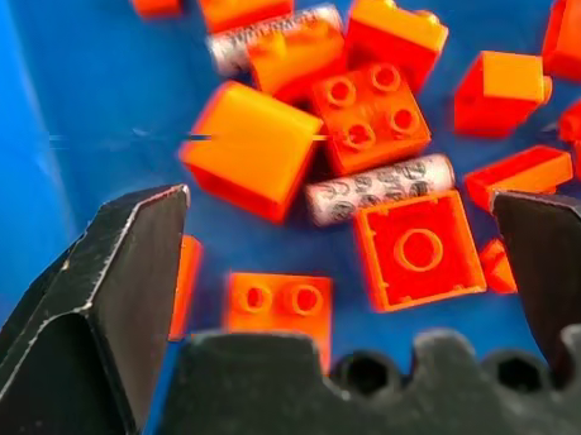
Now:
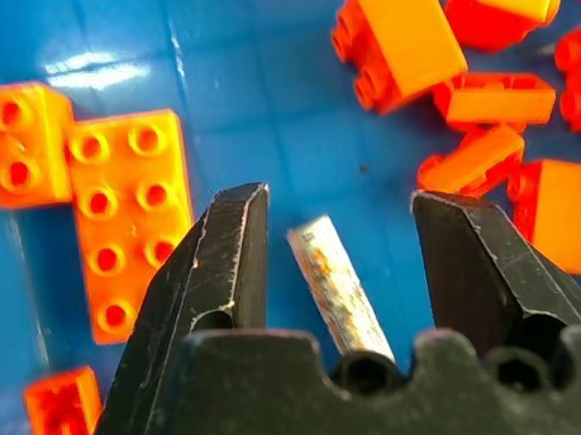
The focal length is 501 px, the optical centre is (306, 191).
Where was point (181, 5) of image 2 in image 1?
hidden
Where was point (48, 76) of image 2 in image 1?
hidden
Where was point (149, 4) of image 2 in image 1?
hidden
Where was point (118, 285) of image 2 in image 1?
hidden
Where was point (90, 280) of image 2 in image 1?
hidden
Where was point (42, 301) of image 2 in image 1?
hidden
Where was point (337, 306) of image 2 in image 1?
hidden
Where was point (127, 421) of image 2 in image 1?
on the gripper
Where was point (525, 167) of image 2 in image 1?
hidden
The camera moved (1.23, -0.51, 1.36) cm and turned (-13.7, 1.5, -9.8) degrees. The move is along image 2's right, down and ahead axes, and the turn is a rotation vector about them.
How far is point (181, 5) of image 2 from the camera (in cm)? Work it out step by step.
Match in image 1: hidden, so can't triangulate
Depth by eye: about 14.6 cm
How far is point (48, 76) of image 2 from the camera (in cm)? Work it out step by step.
Match in image 1: hidden, so can't triangulate
Depth by eye: about 14.1 cm
